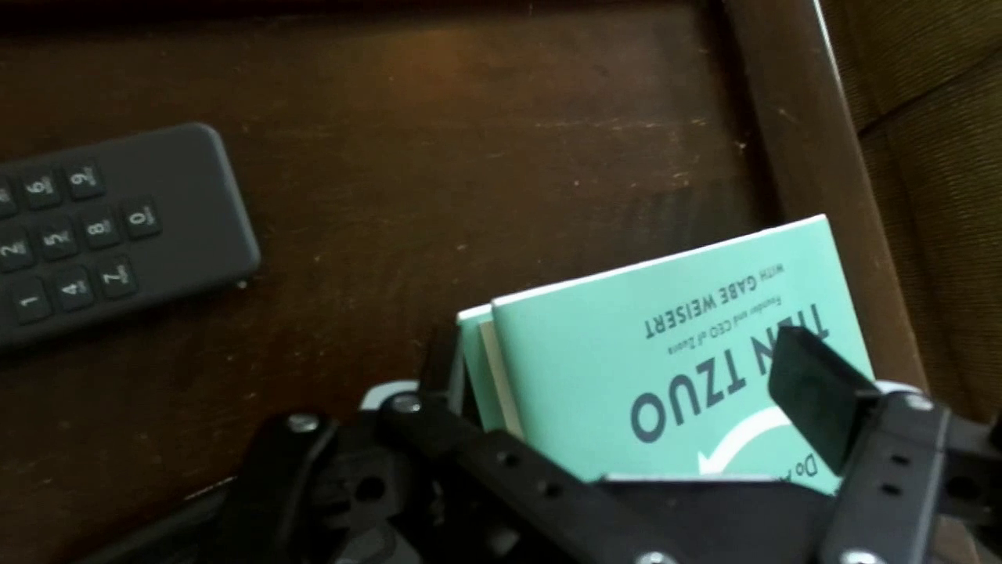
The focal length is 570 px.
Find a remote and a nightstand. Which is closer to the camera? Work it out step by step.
Remote: at (188, 204), depth ≈ 15.4 cm
Nightstand: at (469, 157), depth ≈ 21.1 cm
Comparison: 15.4 < 21.1
Closer: remote
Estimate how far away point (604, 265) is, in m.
0.225
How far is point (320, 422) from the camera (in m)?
0.108
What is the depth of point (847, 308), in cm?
22.4
